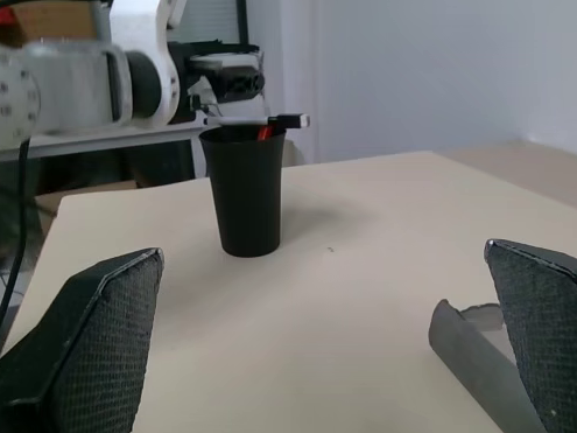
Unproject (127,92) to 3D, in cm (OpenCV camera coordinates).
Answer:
(-10.8, -8.3, 30.9)

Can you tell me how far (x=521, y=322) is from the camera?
8.5 cm

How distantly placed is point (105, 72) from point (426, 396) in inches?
11.15

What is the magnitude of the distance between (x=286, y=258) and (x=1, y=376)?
37.8 cm

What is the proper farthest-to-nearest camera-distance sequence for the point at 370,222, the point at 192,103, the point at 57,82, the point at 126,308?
the point at 370,222, the point at 192,103, the point at 57,82, the point at 126,308

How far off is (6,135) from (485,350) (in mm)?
291

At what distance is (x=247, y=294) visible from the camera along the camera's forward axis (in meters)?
0.375

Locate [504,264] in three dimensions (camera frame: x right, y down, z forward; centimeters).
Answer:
(4.3, 1.0, 9.1)

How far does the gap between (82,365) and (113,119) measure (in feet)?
0.913

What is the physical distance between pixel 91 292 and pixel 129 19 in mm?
305

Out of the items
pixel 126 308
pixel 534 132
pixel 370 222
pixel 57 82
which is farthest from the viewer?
pixel 534 132

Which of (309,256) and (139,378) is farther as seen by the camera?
(309,256)

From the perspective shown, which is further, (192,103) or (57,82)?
(192,103)

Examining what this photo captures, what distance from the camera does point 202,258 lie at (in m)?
0.438

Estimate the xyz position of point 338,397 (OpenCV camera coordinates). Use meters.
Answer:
(0.030, 0.107, 0.266)

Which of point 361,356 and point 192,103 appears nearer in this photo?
point 361,356

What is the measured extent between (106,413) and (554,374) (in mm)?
72

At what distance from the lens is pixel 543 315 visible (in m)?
0.078

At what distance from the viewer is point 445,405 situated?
0.844 feet

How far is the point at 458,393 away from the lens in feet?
0.868

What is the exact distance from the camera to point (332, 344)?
0.311 meters

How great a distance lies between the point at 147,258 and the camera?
92 millimetres

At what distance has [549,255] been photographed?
8.2 cm
